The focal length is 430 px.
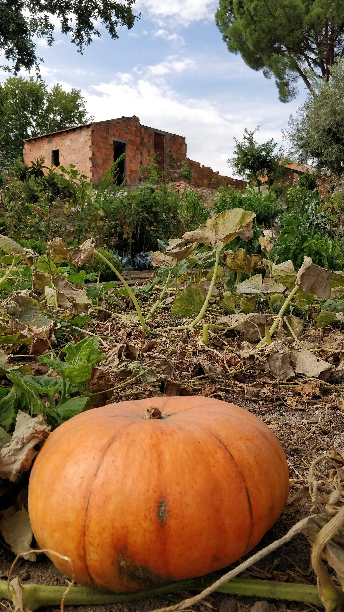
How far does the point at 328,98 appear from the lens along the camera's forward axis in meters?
18.4

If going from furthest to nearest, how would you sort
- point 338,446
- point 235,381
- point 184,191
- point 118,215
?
point 184,191, point 118,215, point 235,381, point 338,446

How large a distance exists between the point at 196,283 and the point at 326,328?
911 millimetres

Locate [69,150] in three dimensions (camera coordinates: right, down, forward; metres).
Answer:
(-3.98, -6.06, 16.80)

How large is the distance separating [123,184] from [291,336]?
241 inches

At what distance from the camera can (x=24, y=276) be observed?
112 inches

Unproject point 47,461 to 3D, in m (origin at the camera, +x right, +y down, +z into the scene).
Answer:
(-0.27, 0.33, 0.92)

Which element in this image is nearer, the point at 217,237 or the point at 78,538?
the point at 78,538

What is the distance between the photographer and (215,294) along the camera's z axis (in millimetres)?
3135

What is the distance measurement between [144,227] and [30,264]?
210 inches

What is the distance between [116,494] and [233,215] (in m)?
1.58

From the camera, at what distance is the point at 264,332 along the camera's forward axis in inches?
101

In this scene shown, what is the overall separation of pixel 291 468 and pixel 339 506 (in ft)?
1.32

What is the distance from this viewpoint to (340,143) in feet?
60.6

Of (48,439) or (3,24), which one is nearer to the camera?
(48,439)

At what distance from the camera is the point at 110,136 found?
53.6ft

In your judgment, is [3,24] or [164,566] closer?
[164,566]

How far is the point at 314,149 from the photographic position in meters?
19.3

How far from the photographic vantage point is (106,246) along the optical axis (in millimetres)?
7008

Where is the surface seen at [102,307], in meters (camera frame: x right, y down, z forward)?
(-0.49, 0.01, 3.00)

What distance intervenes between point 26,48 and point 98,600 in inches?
625

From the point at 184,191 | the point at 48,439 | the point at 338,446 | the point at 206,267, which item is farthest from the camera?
the point at 184,191

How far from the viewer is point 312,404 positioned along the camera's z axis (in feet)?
6.06
